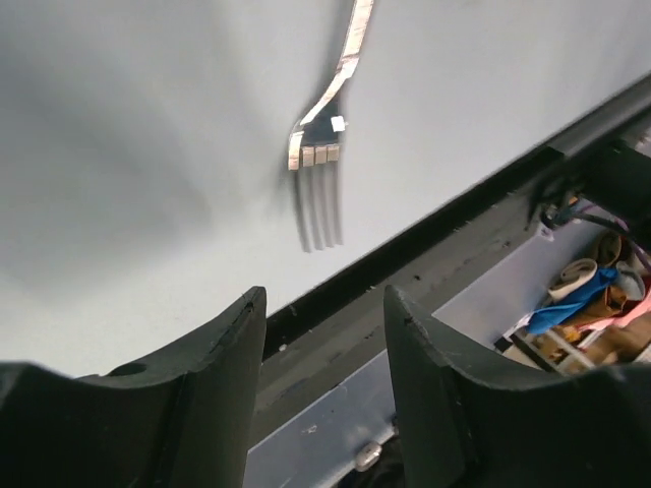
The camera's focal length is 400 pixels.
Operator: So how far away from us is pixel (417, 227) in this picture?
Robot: 282 millimeters.
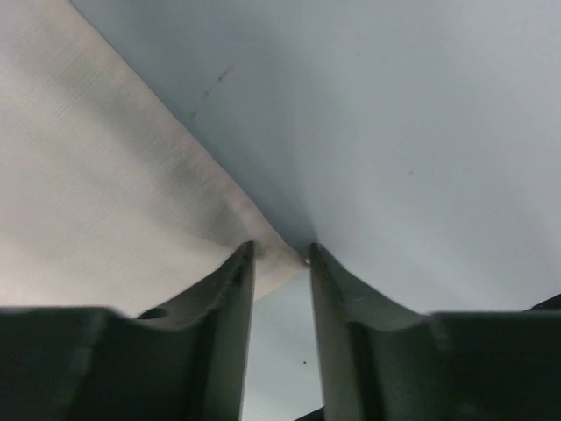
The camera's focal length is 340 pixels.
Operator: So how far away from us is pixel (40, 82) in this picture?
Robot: 117 millimeters.
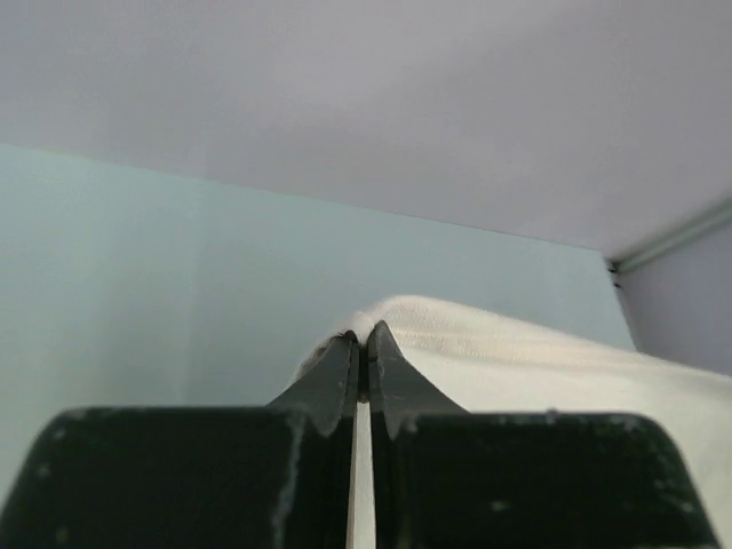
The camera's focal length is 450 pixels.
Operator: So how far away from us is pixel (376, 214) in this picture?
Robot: 624 millimeters.
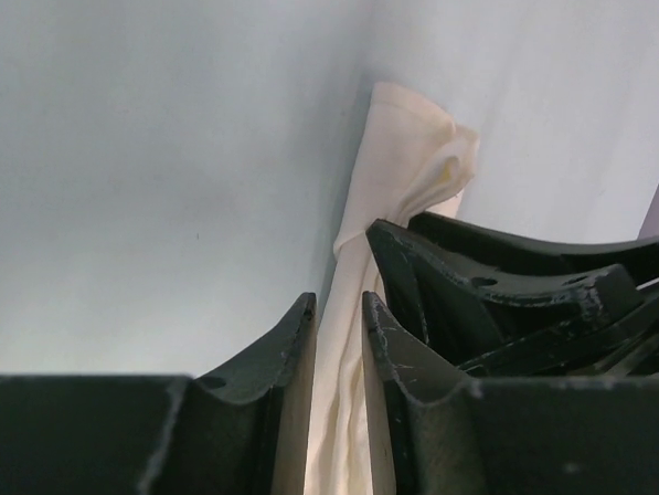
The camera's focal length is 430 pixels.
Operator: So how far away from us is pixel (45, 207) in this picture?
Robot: 149 millimeters.
